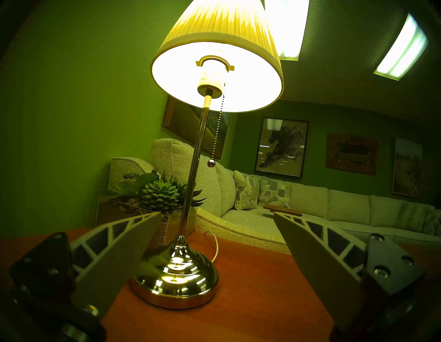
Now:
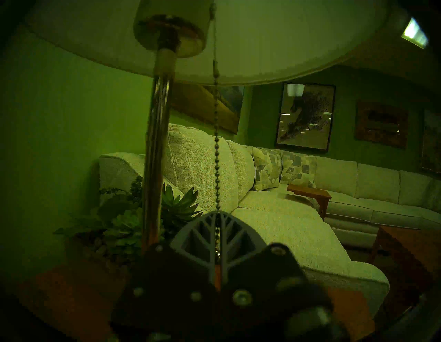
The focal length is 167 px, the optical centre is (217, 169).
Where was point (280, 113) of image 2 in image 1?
[260, 144]
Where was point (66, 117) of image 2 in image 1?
[91, 122]
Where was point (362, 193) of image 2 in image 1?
[334, 215]
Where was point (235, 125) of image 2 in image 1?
[220, 151]
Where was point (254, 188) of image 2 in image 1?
[234, 207]
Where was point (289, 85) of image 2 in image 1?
[268, 120]
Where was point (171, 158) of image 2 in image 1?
[172, 164]
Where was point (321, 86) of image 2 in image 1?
[296, 121]
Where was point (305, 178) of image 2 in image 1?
[281, 201]
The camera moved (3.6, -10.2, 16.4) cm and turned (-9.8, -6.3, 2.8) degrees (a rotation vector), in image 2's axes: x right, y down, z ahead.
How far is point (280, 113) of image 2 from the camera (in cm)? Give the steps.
Match in image 1: (260, 144)
Lens distortion: small
Without the rotation = (260, 144) rotated by (9.8, 6.3, -2.8) degrees = (281, 109)
Disparity in y = 109 - 113 = -4 px, too small to triangulate
Depth ≈ 253.5 cm
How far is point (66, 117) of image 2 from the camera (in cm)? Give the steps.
Match in image 1: (91, 122)
Lens distortion: too large to triangulate
Depth ≈ 46.1 cm
